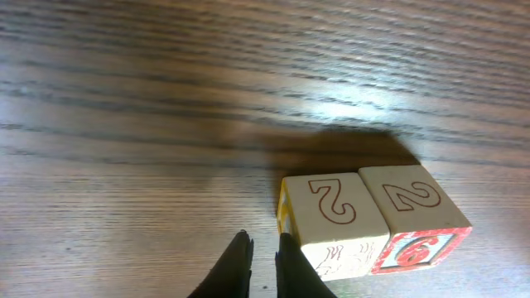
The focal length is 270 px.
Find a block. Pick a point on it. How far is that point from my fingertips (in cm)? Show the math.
Where the fingertips would meet: at (262, 247), depth ≈ 9.5 cm
Block: at (429, 226), depth ≈ 8.6 cm
Ahead = object depth − fingertip depth = 8.6 − 9.5 = -0.9 cm
Right of the fingertips ≈ 5.4 cm
Down from the fingertips ≈ -1.0 cm
Distance = √(ahead² + right² + down²) = √((-0.9)² + 5.4² + (-1.0)²) = 5.6 cm
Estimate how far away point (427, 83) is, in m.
0.086
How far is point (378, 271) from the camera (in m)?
0.096
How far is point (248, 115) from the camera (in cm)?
8.5
